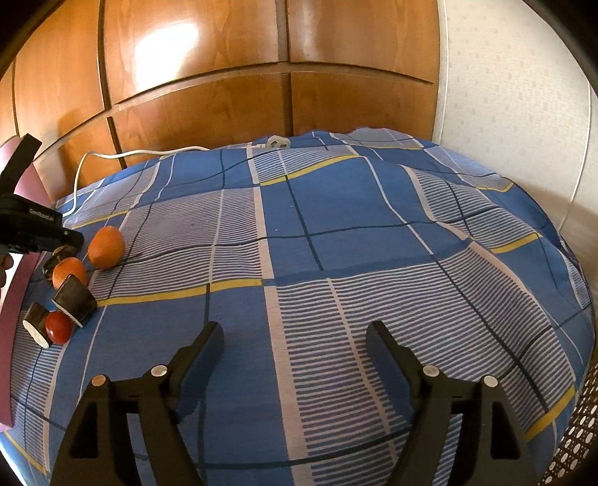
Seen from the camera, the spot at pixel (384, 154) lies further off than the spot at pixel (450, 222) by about 14.3 cm.
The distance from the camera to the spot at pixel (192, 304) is 13.7 cm.
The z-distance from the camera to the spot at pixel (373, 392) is 9.2 cm.
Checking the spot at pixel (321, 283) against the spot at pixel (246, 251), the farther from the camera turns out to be the spot at pixel (246, 251).
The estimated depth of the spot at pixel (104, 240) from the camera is 15.0 cm.
